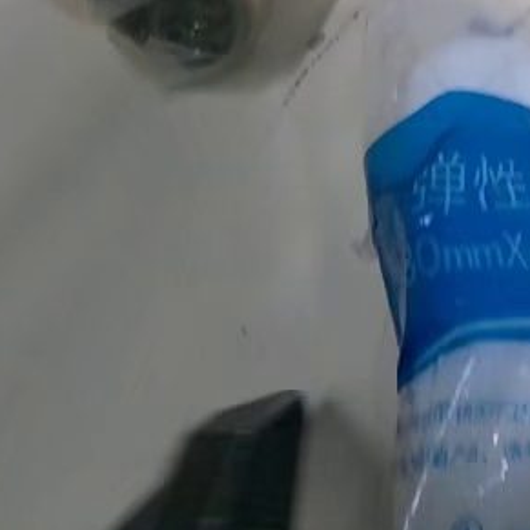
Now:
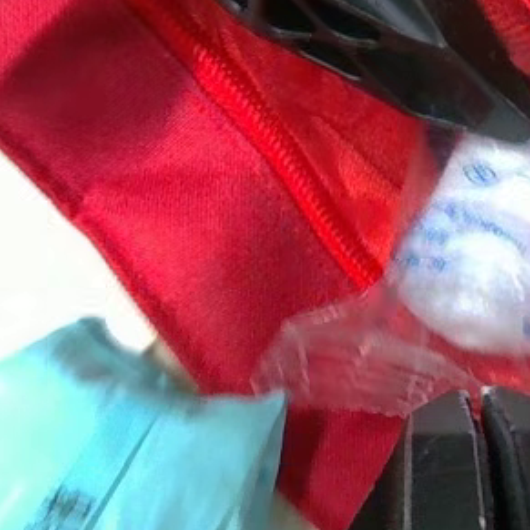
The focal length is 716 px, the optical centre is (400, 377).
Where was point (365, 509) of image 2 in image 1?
on the gripper
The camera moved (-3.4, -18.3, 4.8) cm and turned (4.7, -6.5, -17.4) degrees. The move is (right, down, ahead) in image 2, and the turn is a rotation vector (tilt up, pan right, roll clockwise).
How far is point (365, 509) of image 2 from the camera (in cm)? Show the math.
Same point in image 1: it moves with the camera, so can't triangulate
Depth ≈ 6.8 cm
